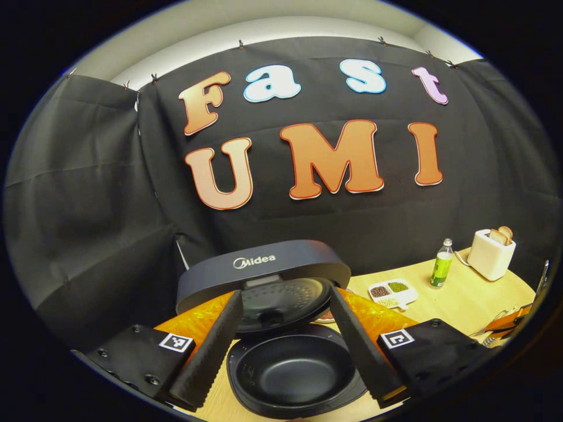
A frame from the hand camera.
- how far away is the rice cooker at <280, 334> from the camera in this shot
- Approx. 307 millimetres.
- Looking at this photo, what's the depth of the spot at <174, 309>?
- Approx. 756 millimetres.
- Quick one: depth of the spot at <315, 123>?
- Approx. 609 millimetres.
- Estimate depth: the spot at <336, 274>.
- Approx. 182 millimetres.
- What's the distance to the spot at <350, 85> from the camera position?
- Approx. 539 millimetres.
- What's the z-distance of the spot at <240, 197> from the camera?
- Approx. 754 millimetres.
